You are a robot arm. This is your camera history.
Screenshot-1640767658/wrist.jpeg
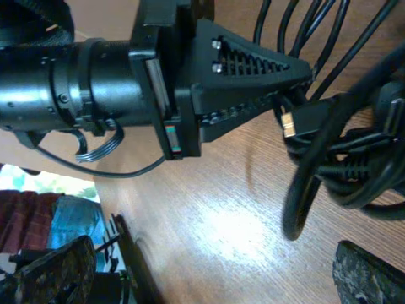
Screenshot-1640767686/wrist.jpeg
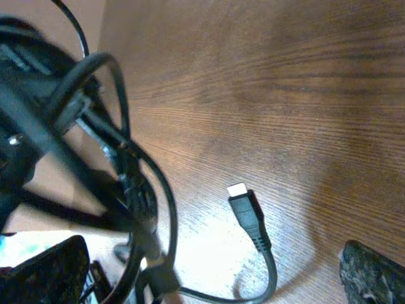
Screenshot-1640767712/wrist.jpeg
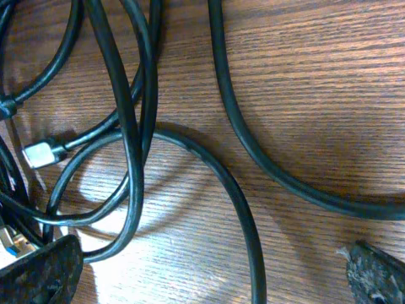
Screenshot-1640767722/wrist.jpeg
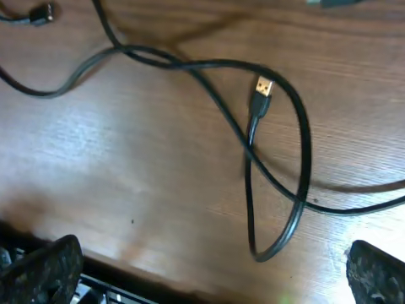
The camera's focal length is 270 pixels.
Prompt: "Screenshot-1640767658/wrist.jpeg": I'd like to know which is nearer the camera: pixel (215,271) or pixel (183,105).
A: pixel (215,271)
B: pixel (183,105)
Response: B: pixel (183,105)

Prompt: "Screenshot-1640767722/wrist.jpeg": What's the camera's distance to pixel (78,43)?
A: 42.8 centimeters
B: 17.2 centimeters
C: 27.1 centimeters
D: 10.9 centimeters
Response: C: 27.1 centimeters

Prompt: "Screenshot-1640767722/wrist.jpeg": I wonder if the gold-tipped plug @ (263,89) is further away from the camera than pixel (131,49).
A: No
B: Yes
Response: A: No

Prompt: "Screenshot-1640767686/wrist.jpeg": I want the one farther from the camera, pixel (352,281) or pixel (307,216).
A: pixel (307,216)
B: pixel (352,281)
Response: A: pixel (307,216)

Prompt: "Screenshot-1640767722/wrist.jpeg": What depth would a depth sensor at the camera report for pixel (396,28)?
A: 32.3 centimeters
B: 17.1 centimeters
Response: B: 17.1 centimeters

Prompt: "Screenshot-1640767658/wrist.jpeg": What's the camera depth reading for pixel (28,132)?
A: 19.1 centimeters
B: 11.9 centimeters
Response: A: 19.1 centimeters

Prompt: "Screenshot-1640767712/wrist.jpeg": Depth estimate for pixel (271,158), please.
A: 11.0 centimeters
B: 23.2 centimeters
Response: A: 11.0 centimeters

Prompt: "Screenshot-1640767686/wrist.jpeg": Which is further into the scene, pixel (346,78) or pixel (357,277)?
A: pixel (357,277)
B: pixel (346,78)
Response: B: pixel (346,78)

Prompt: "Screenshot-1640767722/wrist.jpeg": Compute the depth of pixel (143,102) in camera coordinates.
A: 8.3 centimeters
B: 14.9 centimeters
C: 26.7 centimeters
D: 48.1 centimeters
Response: C: 26.7 centimeters

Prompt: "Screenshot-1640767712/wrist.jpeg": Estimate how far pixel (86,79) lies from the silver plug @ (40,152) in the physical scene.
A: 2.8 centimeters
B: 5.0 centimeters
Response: B: 5.0 centimeters

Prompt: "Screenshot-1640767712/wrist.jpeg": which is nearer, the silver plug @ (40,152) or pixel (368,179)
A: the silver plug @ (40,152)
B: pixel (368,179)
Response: B: pixel (368,179)

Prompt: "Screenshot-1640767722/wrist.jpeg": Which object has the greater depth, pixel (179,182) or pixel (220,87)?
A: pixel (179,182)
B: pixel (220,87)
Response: A: pixel (179,182)

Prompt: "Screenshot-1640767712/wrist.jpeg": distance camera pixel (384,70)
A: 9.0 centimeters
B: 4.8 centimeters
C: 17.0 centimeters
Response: A: 9.0 centimeters

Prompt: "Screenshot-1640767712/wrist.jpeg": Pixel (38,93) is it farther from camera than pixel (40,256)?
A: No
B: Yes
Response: B: Yes

